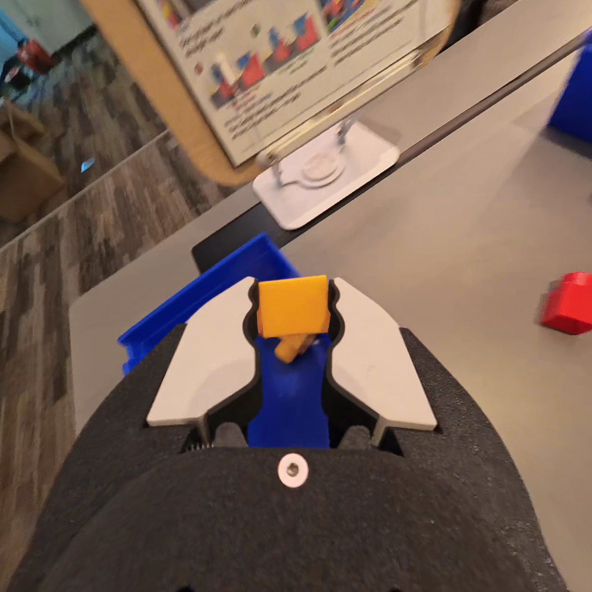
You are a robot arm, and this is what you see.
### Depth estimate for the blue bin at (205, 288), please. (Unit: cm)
30.3 centimetres

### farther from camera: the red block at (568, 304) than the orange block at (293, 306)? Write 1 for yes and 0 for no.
1

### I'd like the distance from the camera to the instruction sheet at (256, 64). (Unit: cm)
24.4 centimetres

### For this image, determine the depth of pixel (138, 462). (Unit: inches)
2.1 inches

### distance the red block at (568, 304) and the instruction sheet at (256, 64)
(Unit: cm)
38.3 centimetres

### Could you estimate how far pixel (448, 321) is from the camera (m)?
0.293 metres

